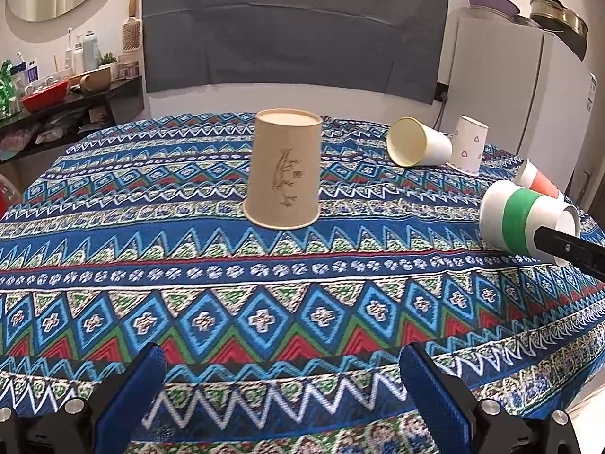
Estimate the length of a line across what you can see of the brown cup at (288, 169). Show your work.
Real size ≈ 5.6 cm
Opposite edges: (249, 168), (320, 170)
Apparent size = √((320 − 249)² + (170 − 168)²) = 71 px
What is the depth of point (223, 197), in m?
0.275
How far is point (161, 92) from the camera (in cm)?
85.6
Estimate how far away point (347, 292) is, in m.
0.191
